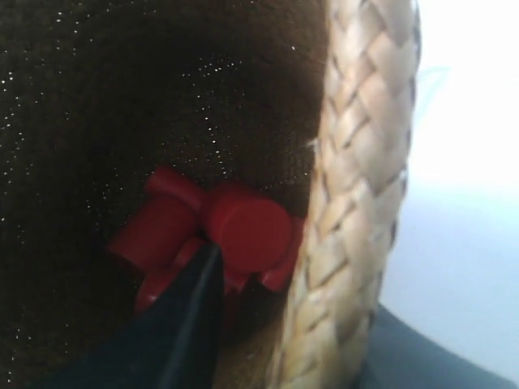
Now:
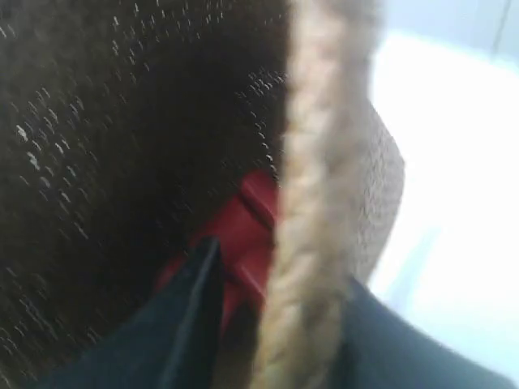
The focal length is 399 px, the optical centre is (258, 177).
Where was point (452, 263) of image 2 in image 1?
[462, 101]
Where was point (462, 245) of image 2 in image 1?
[476, 77]
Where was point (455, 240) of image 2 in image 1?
[467, 71]
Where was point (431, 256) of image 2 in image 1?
[434, 95]
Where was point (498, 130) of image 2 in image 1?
out of view
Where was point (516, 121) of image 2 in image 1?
out of view
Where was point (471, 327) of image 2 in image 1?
[484, 179]
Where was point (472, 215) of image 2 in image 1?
[490, 36]
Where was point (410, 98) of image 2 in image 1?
out of view
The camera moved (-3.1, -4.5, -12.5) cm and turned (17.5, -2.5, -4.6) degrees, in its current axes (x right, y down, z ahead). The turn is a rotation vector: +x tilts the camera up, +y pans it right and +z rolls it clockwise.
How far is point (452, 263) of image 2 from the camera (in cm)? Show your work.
Match in image 1: (462, 101)
Lens distortion: small
Corrected for the turn = (462, 101) rotated by (-17.5, 2.5, 4.6) degrees = (484, 241)
Disparity in x = 484 − 452 = 32 px
Pixels from centre = 484 − 258 = 226 px
Depth = (focal length × move right − pixels from centre × move ahead) / disparity = (399 × (-3.1) − 226 × (-12.5)) / 32 = (-1236.9 − (-2825)) / 32 = 1588.1 / 32 = 49.6 cm
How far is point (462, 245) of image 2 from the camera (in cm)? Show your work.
Match in image 1: (476, 77)
Lens distortion: small
Corrected for the turn = (476, 77) rotated by (-17.5, 2.5, 4.6) degrees = (497, 218)
Disparity in x = 497 − 462 = 35 px
Pixels from centre = 497 − 258 = 239 px
Depth = (focal length × move right − pixels from centre × move ahead) / disparity = (399 × (-3.1) − 239 × (-12.5)) / 35 = (-1236.9 − (-2987.5)) / 35 = 1750.6 / 35 = 50.0 cm
